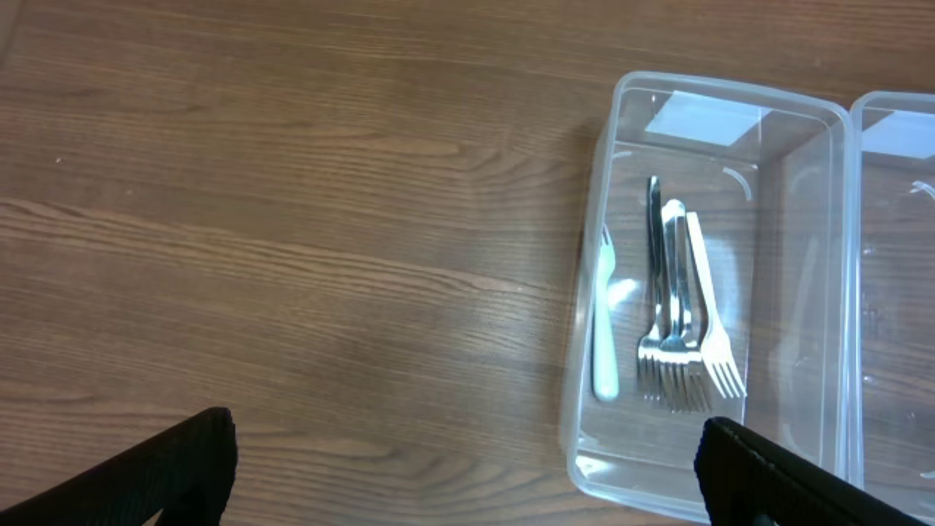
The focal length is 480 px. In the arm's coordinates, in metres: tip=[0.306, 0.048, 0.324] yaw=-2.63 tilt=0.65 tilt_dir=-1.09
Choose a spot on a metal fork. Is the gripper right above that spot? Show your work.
Metal fork: at (680, 355)
Spot straight below the gripper: (458, 375)
Error right in the image ≈ 0.194 m
Error up in the image ≈ 0.018 m
Image right, in the arm's axes = (cos(yaw), sin(yaw)) = (cos(-2.63), sin(-2.63)) = (-0.872, -0.490)
Image up, in the arm's axes = (-sin(yaw), cos(yaw)) = (0.490, -0.872)
Move = error right × image right + error up × image up = 0.194 × (-0.872, -0.490) + 0.018 × (0.490, -0.872) = (-0.160, -0.111) m
Goal = tip + move = (0.306, 0.048) + (-0.160, -0.111) = (0.146, -0.063) m
Length of the move = √((-0.160)² + (-0.111)²) = 0.195 m
Lined up (within 0.02 m)? 0.195 ≥ 0.02, so no
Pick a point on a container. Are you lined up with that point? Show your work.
Container: at (745, 146)
Spot straight below the gripper: (458, 375)
Error right in the image ≈ 0.260 m
Error up in the image ≈ 0.207 m
Image right, in the arm's axes = (cos(yaw), sin(yaw)) = (cos(-2.63), sin(-2.63)) = (-0.872, -0.490)
Image up, in the arm's axes = (-sin(yaw), cos(yaw)) = (0.490, -0.872)
Move = error right × image right + error up × image up = 0.260 × (-0.872, -0.490) + 0.207 × (0.490, -0.872) = (-0.125, -0.308) m
Goal = tip + move = (0.306, 0.048) + (-0.125, -0.308) = (0.181, -0.260) m
Length of the move = √((-0.125)² + (-0.308)²) = 0.332 m
Lined up (within 0.02 m)? 0.332 ≥ 0.02, so no
